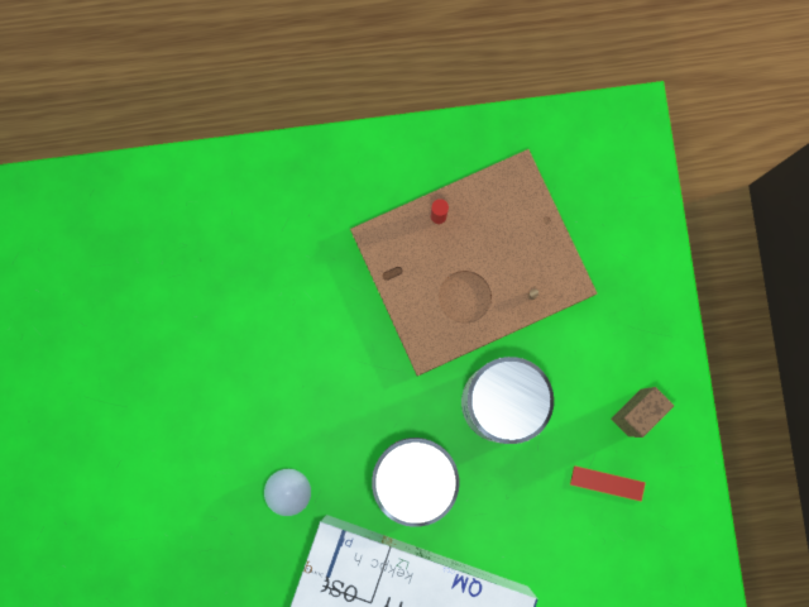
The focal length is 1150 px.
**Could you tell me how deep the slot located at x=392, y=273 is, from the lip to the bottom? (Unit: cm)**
1.0 cm

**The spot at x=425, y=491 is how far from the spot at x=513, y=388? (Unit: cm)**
11.4 cm

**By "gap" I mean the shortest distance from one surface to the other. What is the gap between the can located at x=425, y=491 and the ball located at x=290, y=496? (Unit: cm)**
5.9 cm

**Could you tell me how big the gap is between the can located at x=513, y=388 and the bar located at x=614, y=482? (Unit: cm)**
5.3 cm

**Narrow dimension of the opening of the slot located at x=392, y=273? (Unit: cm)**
0.8 cm

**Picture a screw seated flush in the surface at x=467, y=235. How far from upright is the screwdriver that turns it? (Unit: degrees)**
0 degrees

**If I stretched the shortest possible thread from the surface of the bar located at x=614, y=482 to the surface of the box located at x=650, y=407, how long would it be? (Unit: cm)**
3.8 cm

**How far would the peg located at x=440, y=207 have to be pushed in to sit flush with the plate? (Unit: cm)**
4.4 cm

